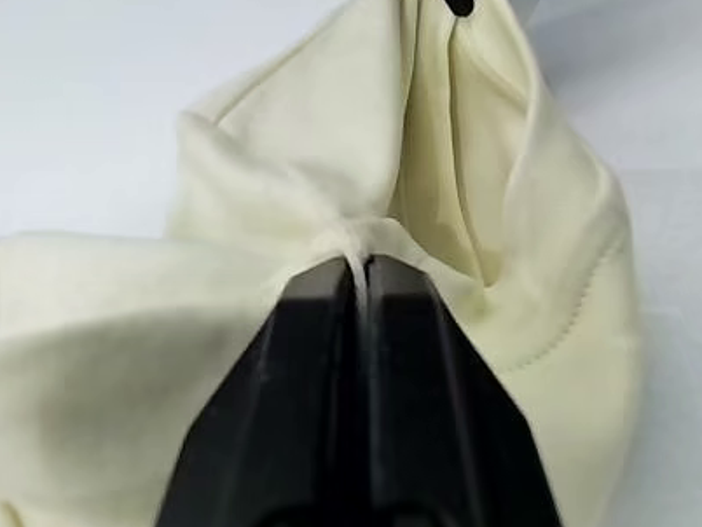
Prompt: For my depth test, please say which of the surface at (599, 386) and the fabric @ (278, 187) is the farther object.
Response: Looks like the fabric @ (278, 187).

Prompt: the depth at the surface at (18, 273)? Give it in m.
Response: Around 0.180 m.

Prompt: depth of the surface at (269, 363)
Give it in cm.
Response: 6.7 cm, roughly.

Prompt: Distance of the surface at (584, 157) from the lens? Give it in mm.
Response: It's 125 mm away.

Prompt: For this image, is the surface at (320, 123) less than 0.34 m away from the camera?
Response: Yes.

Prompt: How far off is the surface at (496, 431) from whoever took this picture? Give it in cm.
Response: Its depth is about 5.9 cm.

